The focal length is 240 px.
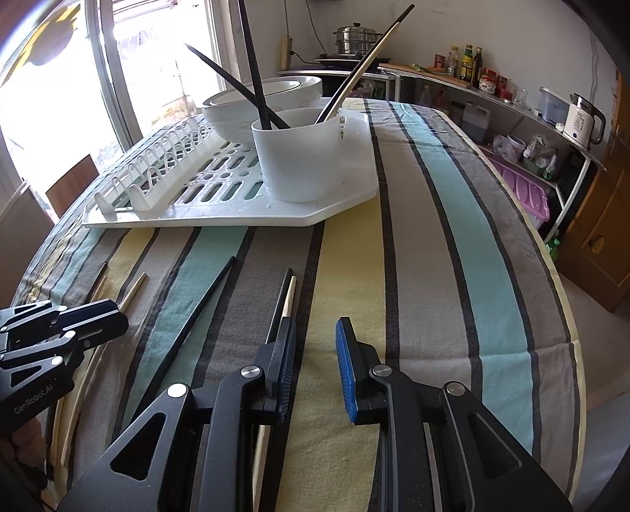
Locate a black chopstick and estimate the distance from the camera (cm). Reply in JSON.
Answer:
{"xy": [205, 299], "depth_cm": 14.5}

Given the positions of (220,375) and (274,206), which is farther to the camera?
(274,206)

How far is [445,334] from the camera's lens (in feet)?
0.40

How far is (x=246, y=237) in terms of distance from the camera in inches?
7.13

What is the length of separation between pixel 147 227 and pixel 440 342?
0.27 m

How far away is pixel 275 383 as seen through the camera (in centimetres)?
7.5

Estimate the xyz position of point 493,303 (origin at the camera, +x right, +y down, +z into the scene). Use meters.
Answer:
(0.122, 0.027, 0.130)

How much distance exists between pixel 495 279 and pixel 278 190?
179mm

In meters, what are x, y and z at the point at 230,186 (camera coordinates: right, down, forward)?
(-0.081, -0.076, 0.219)

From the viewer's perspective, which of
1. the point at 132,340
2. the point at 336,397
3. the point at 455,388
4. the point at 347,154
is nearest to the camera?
the point at 455,388

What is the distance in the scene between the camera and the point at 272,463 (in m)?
0.09

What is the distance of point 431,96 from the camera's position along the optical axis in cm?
102.8

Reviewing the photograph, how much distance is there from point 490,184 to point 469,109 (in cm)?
123.4

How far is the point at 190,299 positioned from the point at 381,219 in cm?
15.4

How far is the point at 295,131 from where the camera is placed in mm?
140

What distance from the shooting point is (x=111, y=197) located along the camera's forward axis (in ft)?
0.73

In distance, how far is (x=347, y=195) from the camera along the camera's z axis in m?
0.17
